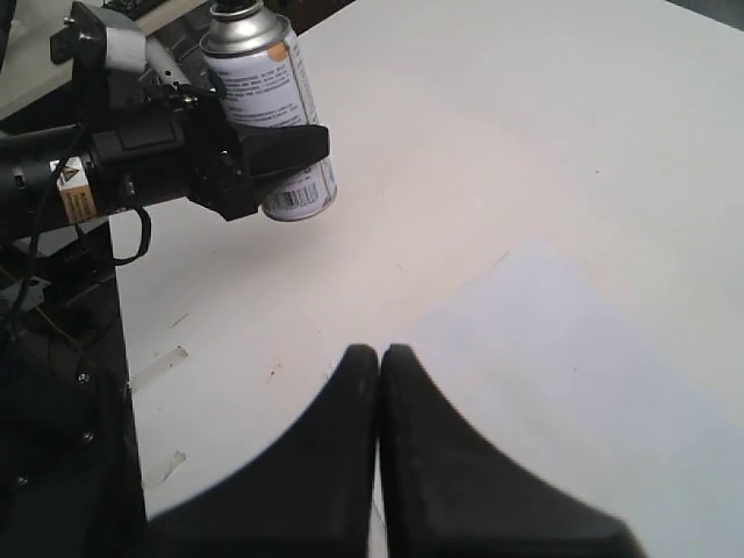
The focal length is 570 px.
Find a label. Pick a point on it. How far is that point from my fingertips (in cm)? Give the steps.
Where the fingertips would meet: at (378, 418), depth ≈ 12.0 cm
Label: at (73, 186), depth ≈ 33.4 cm
Forward = object depth − fingertip depth = 33.4 − 12.0 = 21.4 cm
Right of the fingertips ≈ -17.3 cm
Down from the fingertips ≈ -7.5 cm
Total distance = √(forward² + right² + down²) = √(21.4² + (-17.3)² + (-7.5)²) = 28.5 cm
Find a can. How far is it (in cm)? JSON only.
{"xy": [257, 74], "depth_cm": 35.6}
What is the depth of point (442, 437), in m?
0.080
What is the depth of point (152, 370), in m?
0.591
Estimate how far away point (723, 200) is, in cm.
46.0
